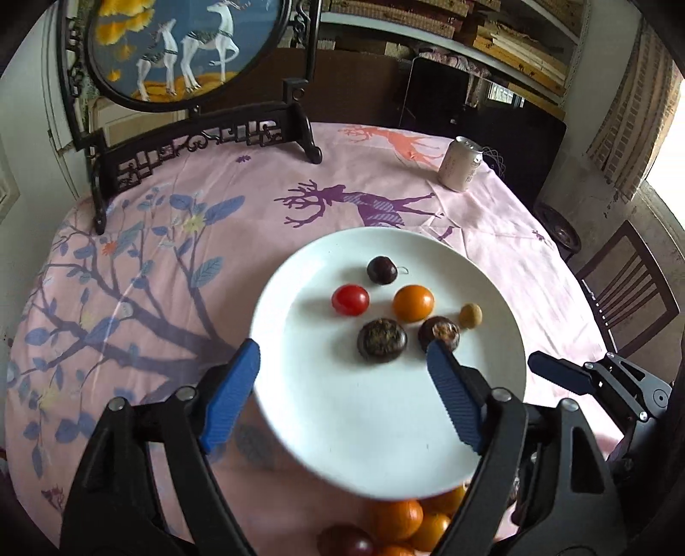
<question>Considering only the vertical axis of the image, is the red tomato at 350,300 down or up from the white plate at 372,429?</question>
<answer>up</answer>
<question>I need to know whether the red tomato at 350,300 is too wide for fingers that open to 5 cm. Is it? (Y/N)</question>
<answer>N</answer>
